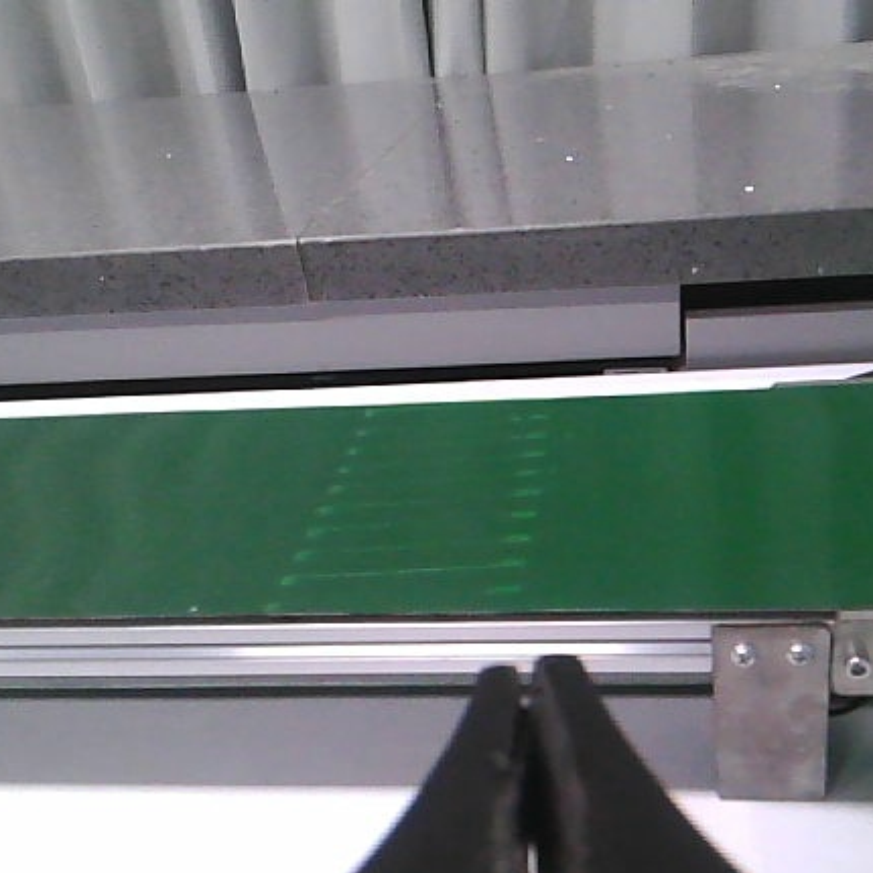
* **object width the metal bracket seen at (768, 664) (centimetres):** 3
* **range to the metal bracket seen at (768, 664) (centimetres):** 29
